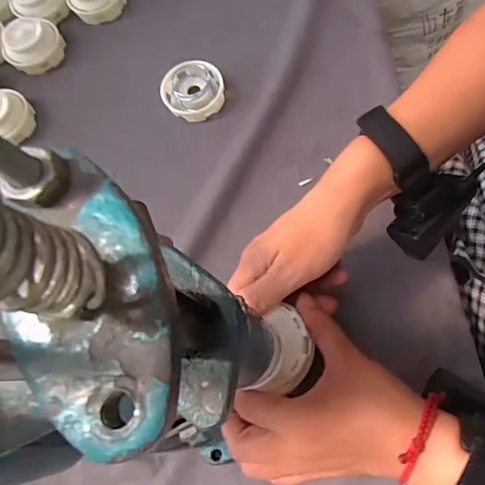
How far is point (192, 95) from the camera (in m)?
0.46
